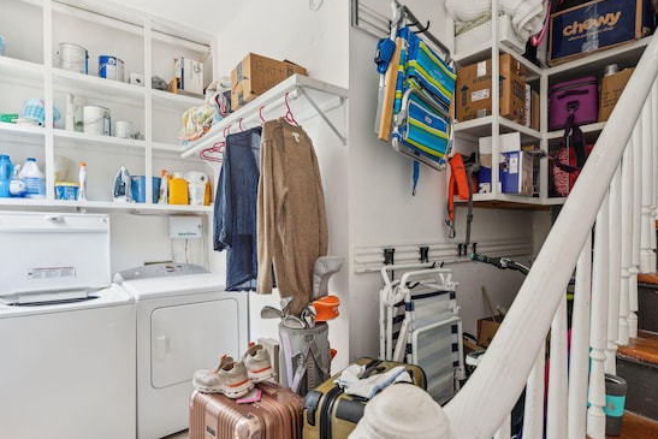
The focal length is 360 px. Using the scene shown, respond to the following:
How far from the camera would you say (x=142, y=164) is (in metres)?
2.97

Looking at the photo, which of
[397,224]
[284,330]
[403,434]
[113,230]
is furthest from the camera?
[113,230]

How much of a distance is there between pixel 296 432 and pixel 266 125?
1325 mm

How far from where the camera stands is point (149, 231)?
2974 millimetres

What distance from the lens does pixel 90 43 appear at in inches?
109

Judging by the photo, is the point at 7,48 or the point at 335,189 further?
the point at 7,48

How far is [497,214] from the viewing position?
9.72ft

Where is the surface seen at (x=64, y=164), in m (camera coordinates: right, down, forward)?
(-1.95, -0.41, 2.59)

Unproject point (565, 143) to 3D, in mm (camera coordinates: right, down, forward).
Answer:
(1563, -501, 2422)

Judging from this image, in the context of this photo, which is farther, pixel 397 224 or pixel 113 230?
pixel 113 230

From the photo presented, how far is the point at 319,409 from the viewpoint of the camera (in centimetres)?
130

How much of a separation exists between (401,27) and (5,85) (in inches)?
106

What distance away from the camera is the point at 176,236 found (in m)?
3.03

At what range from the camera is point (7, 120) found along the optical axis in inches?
90.5

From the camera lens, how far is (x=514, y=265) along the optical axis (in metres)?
2.13

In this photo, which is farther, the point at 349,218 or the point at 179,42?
the point at 179,42

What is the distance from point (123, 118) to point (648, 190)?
3.31 m

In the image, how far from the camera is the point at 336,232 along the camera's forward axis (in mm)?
1923

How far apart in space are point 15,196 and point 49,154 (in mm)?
344

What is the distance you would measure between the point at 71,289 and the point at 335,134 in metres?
1.96

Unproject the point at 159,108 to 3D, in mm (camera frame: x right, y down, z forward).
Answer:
(-1460, -950, 3043)

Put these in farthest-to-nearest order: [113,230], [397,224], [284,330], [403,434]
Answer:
[113,230] > [397,224] > [284,330] > [403,434]

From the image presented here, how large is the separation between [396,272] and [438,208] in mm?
603
